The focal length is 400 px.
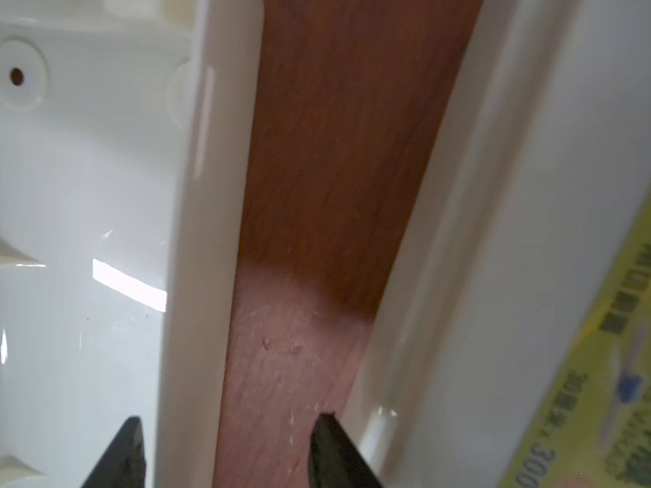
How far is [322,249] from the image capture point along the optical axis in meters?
0.116

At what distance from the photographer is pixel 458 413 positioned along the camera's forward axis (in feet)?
0.317

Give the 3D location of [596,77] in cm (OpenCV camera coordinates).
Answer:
(4.4, -2.7, 7.7)

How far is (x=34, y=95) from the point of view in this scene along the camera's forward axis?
0.094 m

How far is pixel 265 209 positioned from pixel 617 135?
7.4 centimetres

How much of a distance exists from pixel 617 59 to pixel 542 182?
21 millimetres

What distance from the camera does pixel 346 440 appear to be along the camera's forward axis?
8.5 centimetres

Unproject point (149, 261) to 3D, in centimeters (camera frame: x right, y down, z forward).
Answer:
(-5.2, 0.5, 10.9)

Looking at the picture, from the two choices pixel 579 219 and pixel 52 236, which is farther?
pixel 52 236

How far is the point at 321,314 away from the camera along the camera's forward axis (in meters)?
0.122

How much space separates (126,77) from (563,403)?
11.9 centimetres

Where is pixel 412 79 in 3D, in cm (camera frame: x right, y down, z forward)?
(2.0, -3.8, 10.3)

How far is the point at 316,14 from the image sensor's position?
9.7 cm

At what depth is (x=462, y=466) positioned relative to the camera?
0.099 m

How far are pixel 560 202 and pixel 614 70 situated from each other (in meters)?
0.022

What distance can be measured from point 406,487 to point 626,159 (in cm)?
7.9

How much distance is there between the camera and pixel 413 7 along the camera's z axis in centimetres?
9.8

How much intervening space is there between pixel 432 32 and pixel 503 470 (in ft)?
0.304

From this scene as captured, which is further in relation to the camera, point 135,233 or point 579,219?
point 135,233

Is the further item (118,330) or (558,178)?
(118,330)

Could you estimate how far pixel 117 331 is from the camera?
0.118 meters
